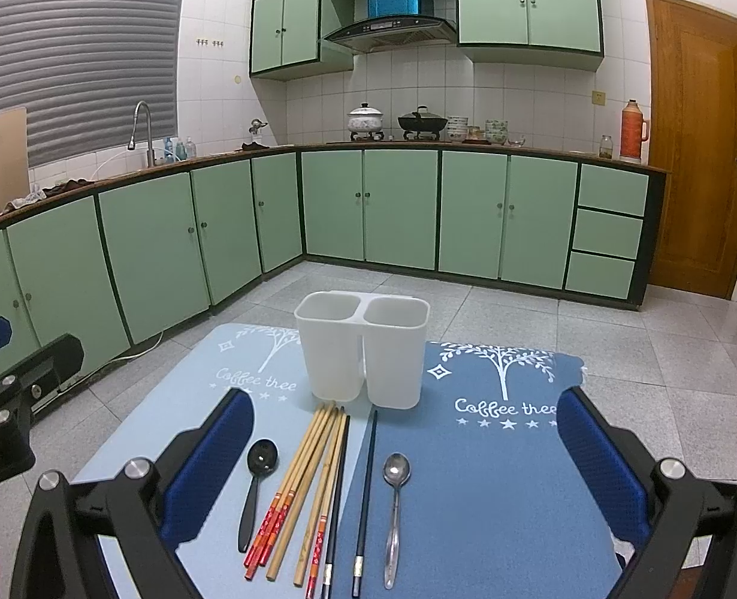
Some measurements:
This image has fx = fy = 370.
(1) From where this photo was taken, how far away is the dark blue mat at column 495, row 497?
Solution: About 309 mm
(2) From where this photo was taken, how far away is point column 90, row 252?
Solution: About 1175 mm
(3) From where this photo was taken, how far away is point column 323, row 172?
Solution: About 2205 mm
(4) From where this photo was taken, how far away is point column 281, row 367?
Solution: About 528 mm
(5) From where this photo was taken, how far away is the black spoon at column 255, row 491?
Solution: About 326 mm
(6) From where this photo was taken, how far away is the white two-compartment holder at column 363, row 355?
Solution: About 437 mm
